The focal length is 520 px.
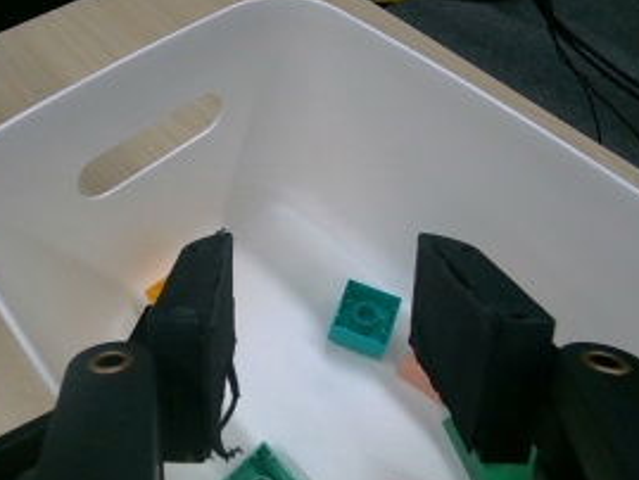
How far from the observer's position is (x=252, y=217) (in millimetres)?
334

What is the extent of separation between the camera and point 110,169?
1.176ft

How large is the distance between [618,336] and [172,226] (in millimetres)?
227

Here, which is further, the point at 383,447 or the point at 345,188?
the point at 345,188

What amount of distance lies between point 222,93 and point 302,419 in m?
0.17

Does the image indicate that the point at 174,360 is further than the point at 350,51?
No

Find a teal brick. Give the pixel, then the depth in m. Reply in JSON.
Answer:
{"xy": [364, 317], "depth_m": 0.299}

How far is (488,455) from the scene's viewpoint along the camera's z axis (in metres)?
0.08

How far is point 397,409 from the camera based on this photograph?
0.28 metres

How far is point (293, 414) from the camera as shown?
10.82 inches

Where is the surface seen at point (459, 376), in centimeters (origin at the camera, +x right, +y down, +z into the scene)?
(2.2, 2.1, 8.2)

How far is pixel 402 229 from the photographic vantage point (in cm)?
29.3

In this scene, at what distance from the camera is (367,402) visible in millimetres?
282

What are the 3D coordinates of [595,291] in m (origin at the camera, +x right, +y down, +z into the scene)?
(0.115, 0.021, 0.225)

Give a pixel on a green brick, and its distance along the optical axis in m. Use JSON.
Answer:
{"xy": [490, 478], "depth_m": 0.255}

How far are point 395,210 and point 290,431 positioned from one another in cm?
13.1

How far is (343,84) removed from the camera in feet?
0.84

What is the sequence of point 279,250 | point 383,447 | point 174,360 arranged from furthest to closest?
point 279,250
point 383,447
point 174,360

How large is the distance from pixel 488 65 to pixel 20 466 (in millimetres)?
1637
